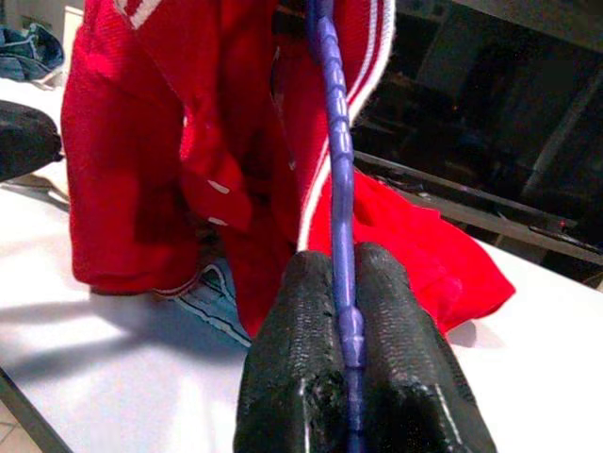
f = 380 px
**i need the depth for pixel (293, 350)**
About 6.0 cm.

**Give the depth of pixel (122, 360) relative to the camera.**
About 19.9 cm.

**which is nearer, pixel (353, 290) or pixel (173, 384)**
Pixel (353, 290).

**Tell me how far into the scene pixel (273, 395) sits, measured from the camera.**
About 5.6 cm.

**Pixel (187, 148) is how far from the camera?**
About 15.0 cm.

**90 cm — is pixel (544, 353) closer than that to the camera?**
Yes.

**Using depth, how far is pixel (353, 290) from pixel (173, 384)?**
About 15.7 cm.

